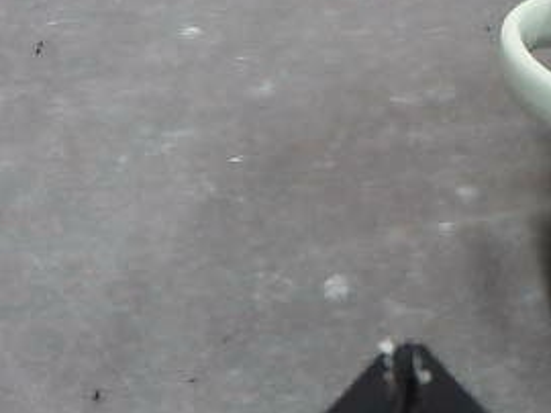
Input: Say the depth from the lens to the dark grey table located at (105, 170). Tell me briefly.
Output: It's 40.4 centimetres away.
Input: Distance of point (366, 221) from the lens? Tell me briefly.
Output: 35.9 centimetres from the camera.
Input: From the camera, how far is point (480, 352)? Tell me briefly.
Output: 29.5 centimetres from the camera.
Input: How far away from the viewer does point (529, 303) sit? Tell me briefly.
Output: Close to 31.1 centimetres.
